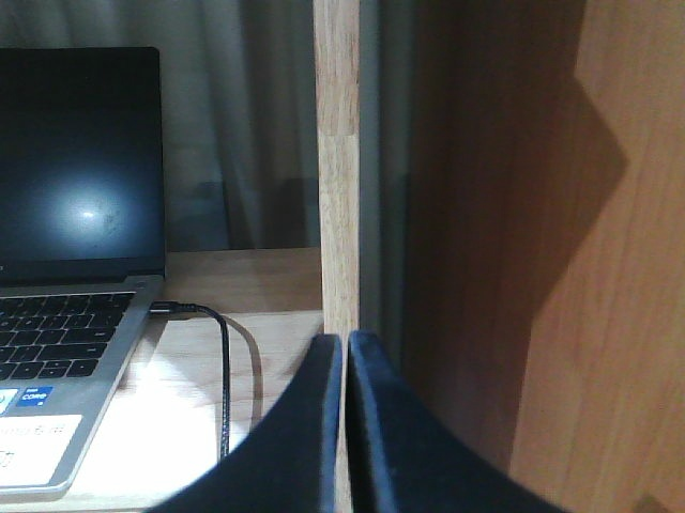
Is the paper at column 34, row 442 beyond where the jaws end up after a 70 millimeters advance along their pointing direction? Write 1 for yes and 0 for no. 1
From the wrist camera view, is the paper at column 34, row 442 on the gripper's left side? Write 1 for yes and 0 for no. 1
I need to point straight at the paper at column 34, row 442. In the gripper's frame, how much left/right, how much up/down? left: 182 millimeters, then down: 160 millimeters
